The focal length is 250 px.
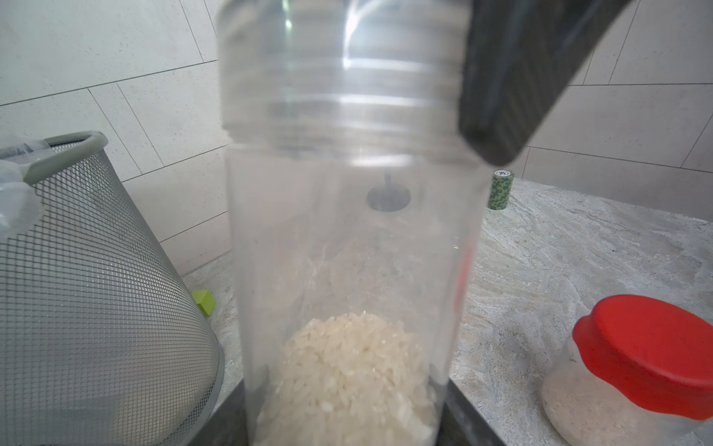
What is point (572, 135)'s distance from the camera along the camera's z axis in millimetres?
547

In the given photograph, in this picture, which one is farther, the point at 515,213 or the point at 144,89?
the point at 515,213

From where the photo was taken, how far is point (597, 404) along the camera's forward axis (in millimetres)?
185

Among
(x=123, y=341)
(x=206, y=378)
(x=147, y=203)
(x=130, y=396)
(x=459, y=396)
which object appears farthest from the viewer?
(x=147, y=203)

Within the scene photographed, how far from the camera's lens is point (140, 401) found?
0.809 ft

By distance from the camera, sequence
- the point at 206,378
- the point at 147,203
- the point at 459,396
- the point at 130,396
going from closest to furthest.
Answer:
the point at 459,396 < the point at 130,396 < the point at 206,378 < the point at 147,203

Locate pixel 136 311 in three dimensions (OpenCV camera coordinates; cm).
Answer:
(-17.7, 6.1, 21.0)

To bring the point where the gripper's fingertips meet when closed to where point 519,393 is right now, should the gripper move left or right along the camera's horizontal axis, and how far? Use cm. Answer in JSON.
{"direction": "right", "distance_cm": 18.2}

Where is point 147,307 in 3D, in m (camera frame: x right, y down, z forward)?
(-0.175, 0.060, 0.219)

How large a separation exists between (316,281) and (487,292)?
360 millimetres

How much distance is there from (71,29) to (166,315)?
1.365 feet

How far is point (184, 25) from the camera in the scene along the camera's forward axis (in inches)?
16.25

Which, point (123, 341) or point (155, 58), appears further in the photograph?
point (155, 58)

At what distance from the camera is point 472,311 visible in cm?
34.1

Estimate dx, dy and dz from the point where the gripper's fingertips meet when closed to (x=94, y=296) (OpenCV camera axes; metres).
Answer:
(-0.183, -0.008, 0.085)

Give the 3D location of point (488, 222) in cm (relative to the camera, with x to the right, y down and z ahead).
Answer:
(27.2, -2.0, 47.5)

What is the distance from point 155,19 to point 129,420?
51.6 centimetres

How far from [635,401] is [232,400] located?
0.250 meters

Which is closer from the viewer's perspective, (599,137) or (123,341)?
(123,341)

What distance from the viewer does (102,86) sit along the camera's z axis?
38.4cm

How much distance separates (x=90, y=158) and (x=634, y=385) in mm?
411

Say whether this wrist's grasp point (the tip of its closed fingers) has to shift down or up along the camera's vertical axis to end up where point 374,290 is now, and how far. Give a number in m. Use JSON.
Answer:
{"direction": "up", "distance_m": 0.036}

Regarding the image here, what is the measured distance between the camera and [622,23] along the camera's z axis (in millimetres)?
436

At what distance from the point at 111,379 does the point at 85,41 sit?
43.9 cm

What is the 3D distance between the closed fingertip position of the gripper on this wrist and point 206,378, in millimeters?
287

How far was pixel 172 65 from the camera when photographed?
1.384 ft

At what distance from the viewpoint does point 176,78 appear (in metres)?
0.431
